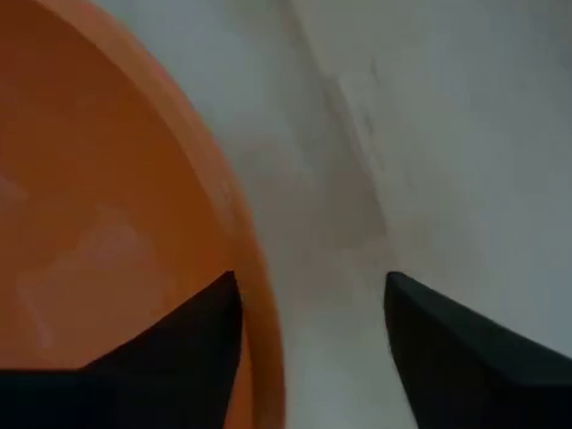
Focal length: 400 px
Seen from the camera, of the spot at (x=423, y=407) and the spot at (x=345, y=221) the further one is the spot at (x=345, y=221).
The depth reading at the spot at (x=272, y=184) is 0.163 m.
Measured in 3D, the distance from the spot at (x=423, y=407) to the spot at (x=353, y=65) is 0.126 m.
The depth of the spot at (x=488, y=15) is 0.155 m.
